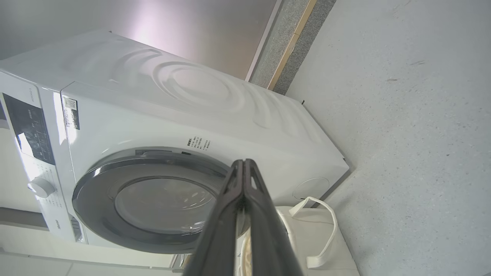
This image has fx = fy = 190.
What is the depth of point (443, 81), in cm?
40.0
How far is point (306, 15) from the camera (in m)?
0.882
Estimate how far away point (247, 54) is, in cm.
128.1
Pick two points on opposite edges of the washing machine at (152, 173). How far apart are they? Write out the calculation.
Physical size ≈ 66.0 cm
Edge pixels: (126, 247), (193, 63)
Size in pixels = √((193 - 126)² + (247 - 63)²) = 196 px
